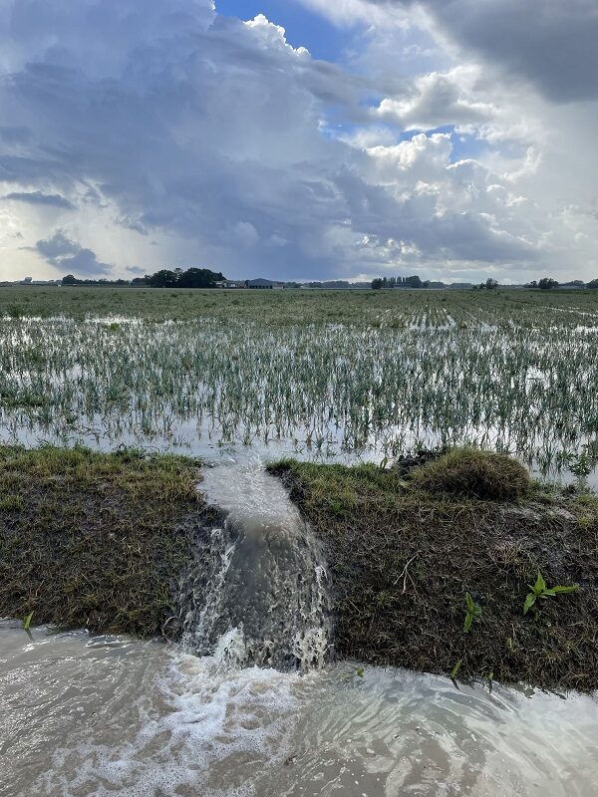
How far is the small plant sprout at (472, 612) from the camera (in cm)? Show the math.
Opposite edges: (468, 592), (466, 633)
True size ~ 33.4 cm
Size in the image = sqrt((468 - 466)**2 + (633 - 592)**2) = 41 px
Focal length ~ 540 px
Distance = focal length * true size / size in the image = 540 * 33.4 / 41 = 439.9 cm
